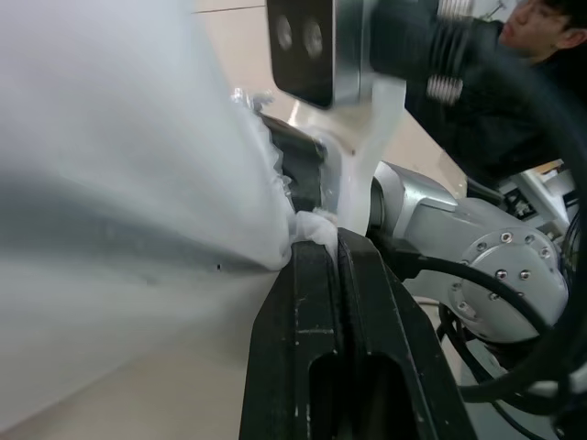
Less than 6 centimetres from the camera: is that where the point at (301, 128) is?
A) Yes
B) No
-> B
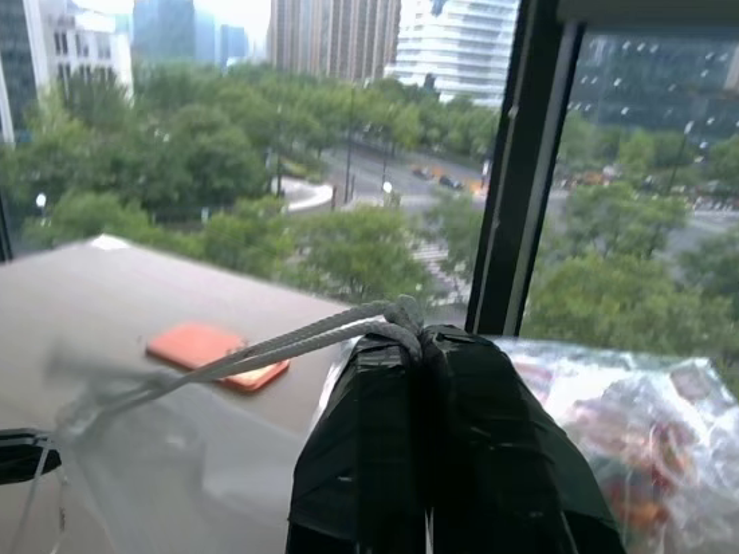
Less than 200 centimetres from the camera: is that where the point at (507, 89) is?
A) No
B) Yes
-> B
